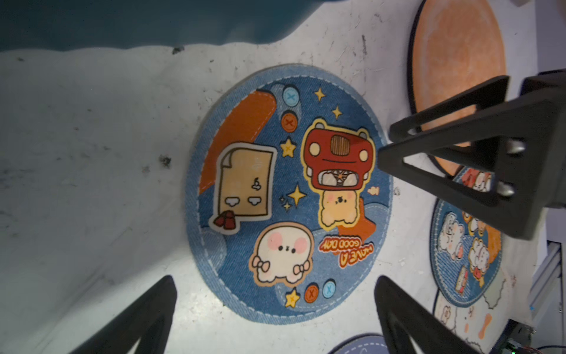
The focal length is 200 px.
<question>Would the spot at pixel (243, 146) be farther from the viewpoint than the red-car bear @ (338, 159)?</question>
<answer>No</answer>
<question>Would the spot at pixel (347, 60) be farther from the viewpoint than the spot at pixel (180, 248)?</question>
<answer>Yes</answer>
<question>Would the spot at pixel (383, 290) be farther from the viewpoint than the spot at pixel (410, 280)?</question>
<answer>No</answer>
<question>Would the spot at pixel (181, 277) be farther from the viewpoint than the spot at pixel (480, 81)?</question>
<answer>No</answer>
